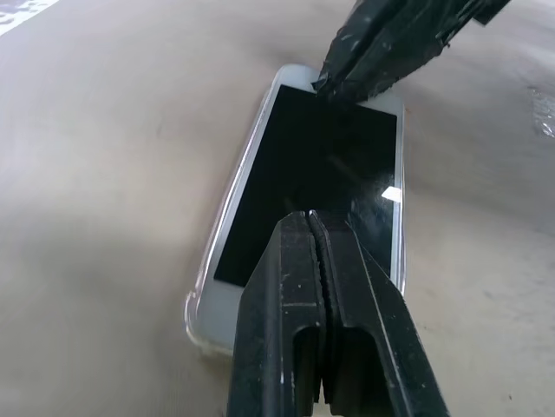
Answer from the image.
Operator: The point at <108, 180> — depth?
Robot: 4.5 inches.
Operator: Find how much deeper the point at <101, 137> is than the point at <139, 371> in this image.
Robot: 1.5 inches.
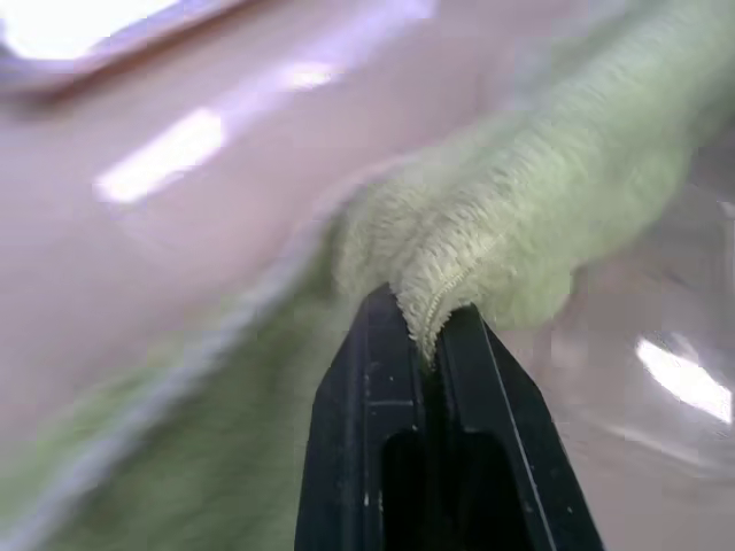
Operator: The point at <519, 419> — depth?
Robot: 2.4 inches.
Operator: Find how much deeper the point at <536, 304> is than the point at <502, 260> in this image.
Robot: 0.9 inches.
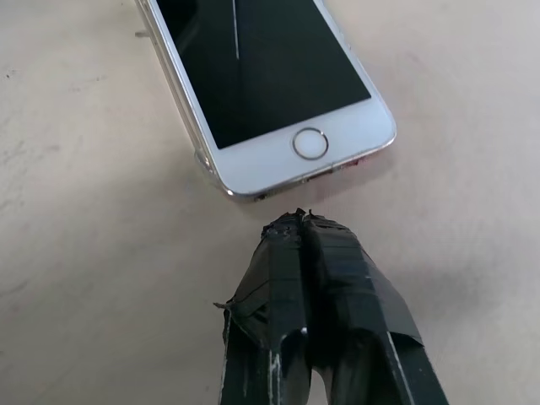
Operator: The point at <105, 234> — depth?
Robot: 4.0 inches.
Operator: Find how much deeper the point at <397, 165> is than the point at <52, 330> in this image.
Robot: 1.0 inches.
